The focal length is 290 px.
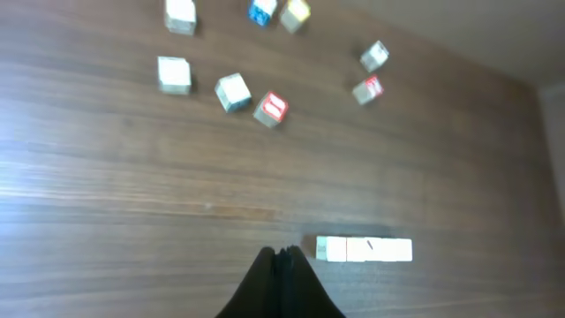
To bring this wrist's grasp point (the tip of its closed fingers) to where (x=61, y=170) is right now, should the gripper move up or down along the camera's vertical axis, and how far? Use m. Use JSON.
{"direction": "up", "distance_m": 0.023}

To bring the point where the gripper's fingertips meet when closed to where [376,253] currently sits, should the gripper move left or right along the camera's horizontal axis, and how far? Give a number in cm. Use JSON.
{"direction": "right", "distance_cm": 12.8}

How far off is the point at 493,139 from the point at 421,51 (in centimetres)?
26.2

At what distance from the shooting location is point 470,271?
51.4cm

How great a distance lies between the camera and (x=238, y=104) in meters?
0.373

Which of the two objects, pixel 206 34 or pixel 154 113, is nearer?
pixel 154 113

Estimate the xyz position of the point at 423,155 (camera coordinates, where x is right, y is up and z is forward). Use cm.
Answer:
(25.6, 0.9, 52.7)

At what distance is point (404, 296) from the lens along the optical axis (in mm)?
438

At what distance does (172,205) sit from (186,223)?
27mm

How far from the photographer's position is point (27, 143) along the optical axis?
282mm

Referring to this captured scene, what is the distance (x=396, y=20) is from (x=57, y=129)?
583 millimetres

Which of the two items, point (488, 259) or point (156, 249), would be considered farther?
point (488, 259)

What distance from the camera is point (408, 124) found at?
0.528 meters

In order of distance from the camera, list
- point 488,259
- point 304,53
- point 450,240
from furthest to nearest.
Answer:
point 488,259 > point 450,240 > point 304,53

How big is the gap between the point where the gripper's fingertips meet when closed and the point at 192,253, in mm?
261

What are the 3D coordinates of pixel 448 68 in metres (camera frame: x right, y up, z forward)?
(0.360, 0.201, 0.626)

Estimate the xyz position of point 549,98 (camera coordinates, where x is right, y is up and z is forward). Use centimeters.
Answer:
(71.8, 16.6, 76.8)

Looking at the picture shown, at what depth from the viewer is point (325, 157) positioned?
431 millimetres

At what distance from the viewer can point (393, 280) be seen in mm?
436

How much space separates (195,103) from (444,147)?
472mm

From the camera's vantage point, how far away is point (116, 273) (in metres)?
0.289

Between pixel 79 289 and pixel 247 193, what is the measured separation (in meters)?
0.196

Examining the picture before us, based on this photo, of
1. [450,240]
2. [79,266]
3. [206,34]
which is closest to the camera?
[79,266]

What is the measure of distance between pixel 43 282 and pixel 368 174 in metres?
0.419

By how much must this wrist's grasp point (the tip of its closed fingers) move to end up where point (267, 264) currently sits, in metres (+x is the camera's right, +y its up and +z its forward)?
(-0.004, 0.005, -0.017)

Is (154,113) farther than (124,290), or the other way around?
(154,113)

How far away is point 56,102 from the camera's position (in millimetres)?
301
